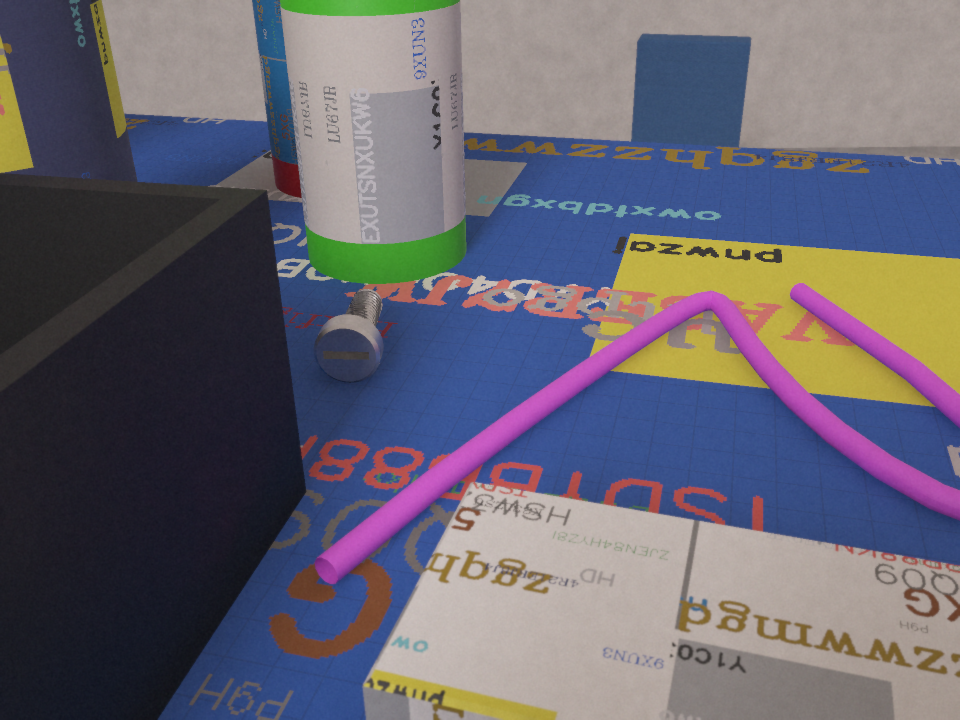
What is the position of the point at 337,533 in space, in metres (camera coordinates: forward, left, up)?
(0.212, 0.032, -0.039)

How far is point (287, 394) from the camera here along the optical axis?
209 mm

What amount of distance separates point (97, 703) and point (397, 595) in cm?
6.3

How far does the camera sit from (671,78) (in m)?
1.983

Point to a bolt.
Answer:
[352,340]

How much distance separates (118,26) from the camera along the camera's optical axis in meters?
3.234

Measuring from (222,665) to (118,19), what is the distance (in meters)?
3.488

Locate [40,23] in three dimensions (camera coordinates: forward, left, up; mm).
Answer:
(240, 112, 85)

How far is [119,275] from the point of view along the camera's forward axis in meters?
0.153

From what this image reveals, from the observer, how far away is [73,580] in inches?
5.50

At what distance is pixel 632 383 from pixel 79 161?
165mm

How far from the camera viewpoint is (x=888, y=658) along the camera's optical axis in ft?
0.425

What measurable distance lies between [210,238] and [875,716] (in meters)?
0.129

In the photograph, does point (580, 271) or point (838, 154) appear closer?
point (580, 271)

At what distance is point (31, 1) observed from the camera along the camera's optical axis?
23.6 centimetres

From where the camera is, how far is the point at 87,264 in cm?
20.0

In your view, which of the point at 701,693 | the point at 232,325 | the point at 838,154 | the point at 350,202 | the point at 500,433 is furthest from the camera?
the point at 838,154

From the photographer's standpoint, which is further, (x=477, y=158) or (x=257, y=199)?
(x=477, y=158)
